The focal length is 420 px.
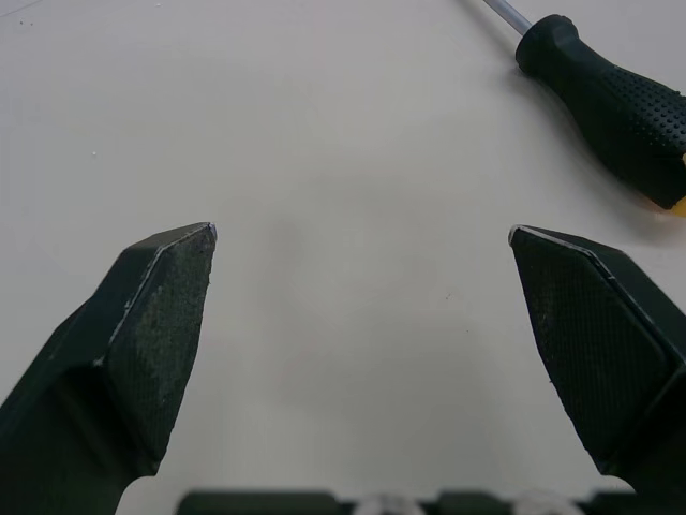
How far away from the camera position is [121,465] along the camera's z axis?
6.3cm

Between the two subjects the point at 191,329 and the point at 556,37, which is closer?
the point at 191,329

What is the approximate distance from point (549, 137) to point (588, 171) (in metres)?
0.019

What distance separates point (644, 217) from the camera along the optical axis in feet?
0.463

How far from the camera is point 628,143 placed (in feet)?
0.475

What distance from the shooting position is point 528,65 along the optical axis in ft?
0.578

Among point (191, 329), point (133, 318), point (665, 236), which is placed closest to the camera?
point (133, 318)

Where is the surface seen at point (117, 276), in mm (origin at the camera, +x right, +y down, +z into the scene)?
(-35, 3, 66)

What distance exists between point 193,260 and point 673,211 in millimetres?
150

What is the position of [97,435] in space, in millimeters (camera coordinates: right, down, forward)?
(-34, 25, 58)

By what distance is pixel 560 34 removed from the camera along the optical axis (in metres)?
0.169

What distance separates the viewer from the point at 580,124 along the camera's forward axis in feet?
0.527

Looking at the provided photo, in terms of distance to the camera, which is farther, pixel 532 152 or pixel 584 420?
pixel 532 152

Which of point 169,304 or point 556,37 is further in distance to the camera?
point 556,37

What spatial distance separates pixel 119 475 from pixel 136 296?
27 mm

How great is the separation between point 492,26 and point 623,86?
2.67 inches

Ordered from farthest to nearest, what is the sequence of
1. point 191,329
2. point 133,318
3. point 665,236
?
point 665,236 > point 191,329 > point 133,318

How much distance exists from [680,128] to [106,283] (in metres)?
0.171

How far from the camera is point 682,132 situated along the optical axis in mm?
136

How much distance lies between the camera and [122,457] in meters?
0.063

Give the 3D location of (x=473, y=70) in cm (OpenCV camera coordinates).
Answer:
(5.7, -8.0, 18.2)

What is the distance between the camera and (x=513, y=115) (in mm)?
167

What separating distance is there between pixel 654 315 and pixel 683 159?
0.348ft
